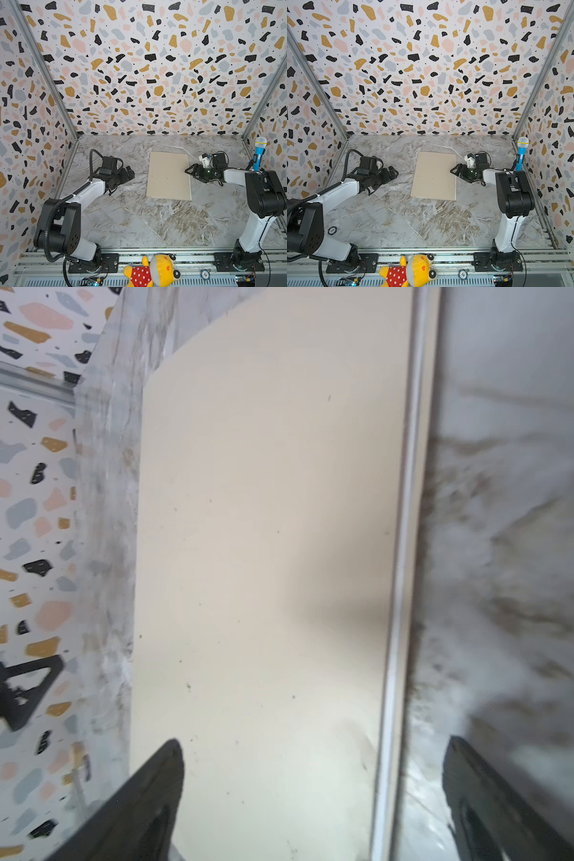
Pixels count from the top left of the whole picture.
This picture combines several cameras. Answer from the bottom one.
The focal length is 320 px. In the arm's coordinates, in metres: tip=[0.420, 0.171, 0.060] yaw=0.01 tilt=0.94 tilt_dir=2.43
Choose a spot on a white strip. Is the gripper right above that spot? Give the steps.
White strip: pixel (399, 582)
Going straight down, the gripper lands at: (375, 725)
Error right in the picture ≈ 0.013 m
Error up in the picture ≈ 0.048 m
Picture right, in the arm's axes = (cos(yaw), sin(yaw)) = (cos(0.01), sin(0.01)) = (1.000, 0.010)
Picture up, in the arm's axes = (-sin(yaw), cos(yaw)) = (-0.010, 1.000)
Move = error right * picture right + error up * picture up = 0.013 * (1.000, 0.010) + 0.048 * (-0.010, 1.000) = (0.013, 0.048) m
New position = tip + move = (0.420, 0.171) + (0.013, 0.048) = (0.433, 0.219) m
Length of the move = sqrt(0.013^2 + 0.048^2) = 0.050 m
Lined up (within 0.02 m)? 0.050 >= 0.02, so no
